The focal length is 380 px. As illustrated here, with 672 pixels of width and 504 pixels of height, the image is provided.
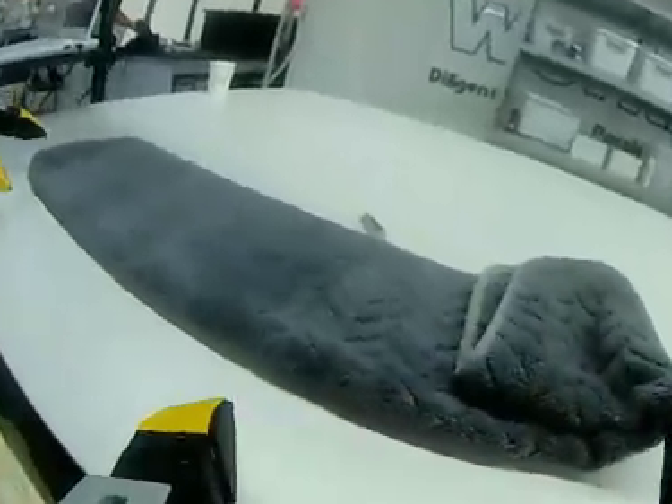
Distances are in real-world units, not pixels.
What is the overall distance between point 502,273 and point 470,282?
0.088 feet

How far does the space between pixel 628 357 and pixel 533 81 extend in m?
2.74

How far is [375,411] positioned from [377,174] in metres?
0.39

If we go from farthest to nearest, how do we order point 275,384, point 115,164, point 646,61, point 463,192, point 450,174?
point 646,61 > point 450,174 > point 463,192 > point 115,164 > point 275,384

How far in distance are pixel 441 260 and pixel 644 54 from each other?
222.1 cm

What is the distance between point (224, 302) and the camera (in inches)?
8.10

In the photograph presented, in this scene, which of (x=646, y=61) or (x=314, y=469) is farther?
(x=646, y=61)

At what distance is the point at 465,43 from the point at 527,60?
0.48 m

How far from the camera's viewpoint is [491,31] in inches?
88.70

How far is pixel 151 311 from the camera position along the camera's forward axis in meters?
0.21

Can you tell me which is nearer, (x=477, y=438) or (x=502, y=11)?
(x=477, y=438)

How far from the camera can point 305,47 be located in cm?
269.6

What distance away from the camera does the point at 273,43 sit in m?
2.95

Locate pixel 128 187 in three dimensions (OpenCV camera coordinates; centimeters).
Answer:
(-19.8, -5.5, 31.3)

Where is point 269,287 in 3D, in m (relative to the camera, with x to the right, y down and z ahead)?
(-0.041, 0.021, 0.228)

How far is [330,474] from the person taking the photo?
0.459ft

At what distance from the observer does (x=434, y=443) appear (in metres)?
0.16

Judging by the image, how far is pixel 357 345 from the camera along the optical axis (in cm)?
19.6

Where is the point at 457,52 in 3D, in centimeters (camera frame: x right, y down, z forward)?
(82.6, -147.6, 241.7)

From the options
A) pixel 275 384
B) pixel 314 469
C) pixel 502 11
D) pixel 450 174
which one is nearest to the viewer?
pixel 314 469

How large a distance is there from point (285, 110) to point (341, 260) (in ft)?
2.22

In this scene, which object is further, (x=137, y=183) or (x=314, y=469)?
(x=137, y=183)

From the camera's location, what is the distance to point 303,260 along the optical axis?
26.3 centimetres
